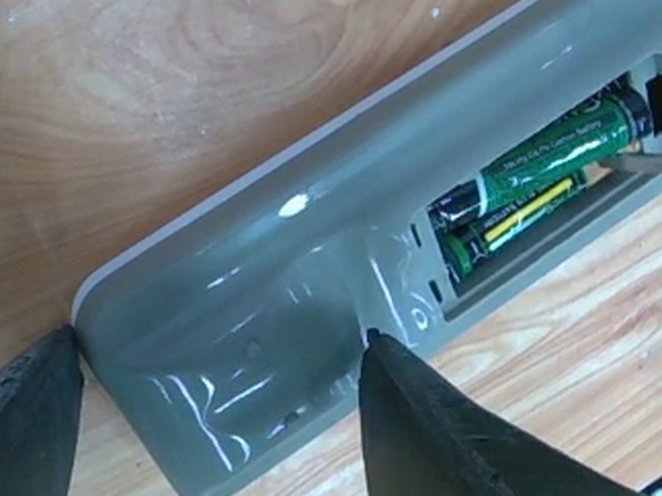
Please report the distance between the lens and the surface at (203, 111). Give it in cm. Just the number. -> 14
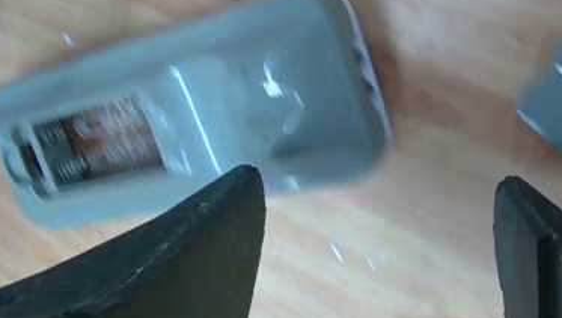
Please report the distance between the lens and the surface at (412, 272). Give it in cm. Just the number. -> 18
